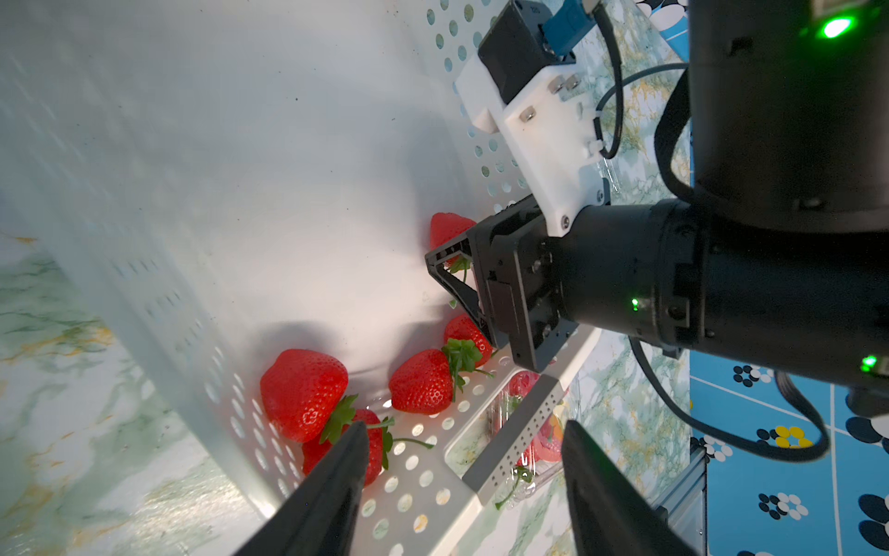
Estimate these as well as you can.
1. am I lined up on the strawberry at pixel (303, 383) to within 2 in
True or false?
false
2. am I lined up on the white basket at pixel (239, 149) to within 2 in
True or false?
false
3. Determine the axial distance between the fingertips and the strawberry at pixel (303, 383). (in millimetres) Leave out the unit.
57
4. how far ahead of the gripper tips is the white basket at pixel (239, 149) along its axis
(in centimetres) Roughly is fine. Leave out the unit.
11
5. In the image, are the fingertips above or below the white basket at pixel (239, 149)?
below
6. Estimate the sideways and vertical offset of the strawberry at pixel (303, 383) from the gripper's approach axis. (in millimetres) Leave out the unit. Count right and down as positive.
(-82, 40)
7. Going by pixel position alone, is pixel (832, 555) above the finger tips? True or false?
false
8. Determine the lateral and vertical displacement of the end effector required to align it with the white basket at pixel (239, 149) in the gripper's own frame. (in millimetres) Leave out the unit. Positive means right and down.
(-118, -63)
